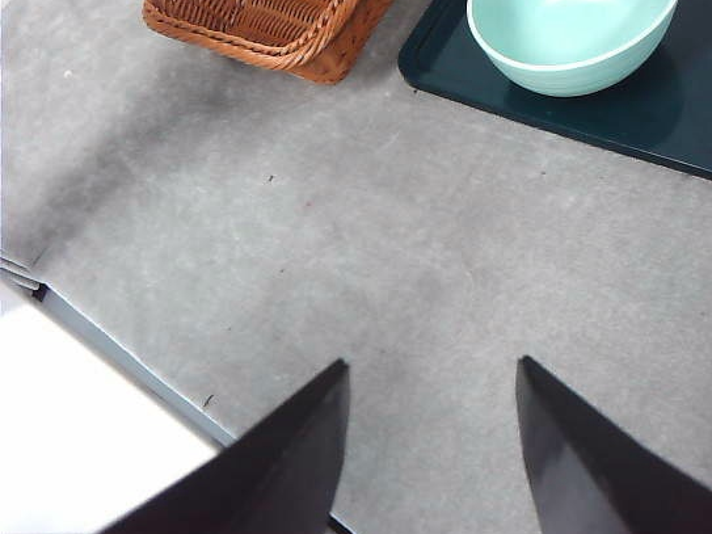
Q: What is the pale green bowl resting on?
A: The pale green bowl is resting on a dark tray.
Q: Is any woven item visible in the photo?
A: Yes, a brown basket.
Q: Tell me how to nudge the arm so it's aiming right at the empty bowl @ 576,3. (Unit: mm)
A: 95 millimetres right and 74 millimetres up in the end effector's frame.
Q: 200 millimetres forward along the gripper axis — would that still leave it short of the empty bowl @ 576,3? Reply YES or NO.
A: YES.
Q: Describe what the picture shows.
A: A gray tabletop seen from above, with a brown wicker basket and a mint bowl on a dark tray along the top edge, and two dark gripper fingers at the bottom.
